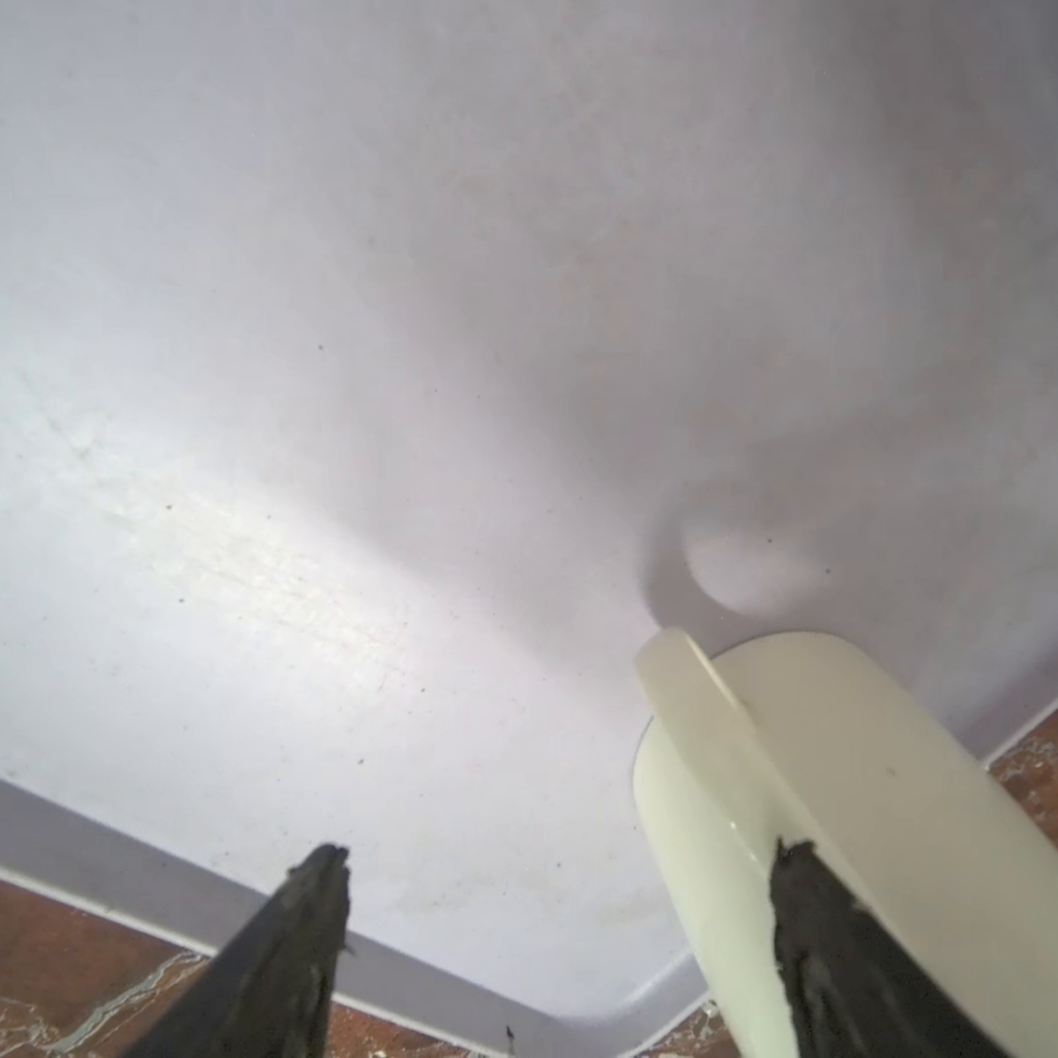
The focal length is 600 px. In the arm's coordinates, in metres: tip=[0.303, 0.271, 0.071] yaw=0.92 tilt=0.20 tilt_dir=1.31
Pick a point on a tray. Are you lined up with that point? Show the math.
Tray: pixel (308, 361)
Going straight down, the gripper lands at: (503, 654)
Error right in the image ≈ -0.035 m
Error up in the image ≈ 0.068 m
Image right, in the arm's axes = (cos(yaw), sin(yaw)) = (cos(0.92), sin(0.92)) = (0.606, 0.796)
Image up, in the arm's axes = (-sin(yaw), cos(yaw)) = (-0.796, 0.606)
Move = error right × image right + error up × image up = -0.035 × (0.606, 0.796) + 0.068 × (-0.796, 0.606) = (-0.075, 0.013) m
New position = tip + move = (0.303, 0.271) + (-0.075, 0.013) = (0.228, 0.284) m
Distance to move = √((-0.075)² + 0.013²) = 0.076 m
Lined up (within 0.02 m)? 0.076 ≥ 0.02, so no
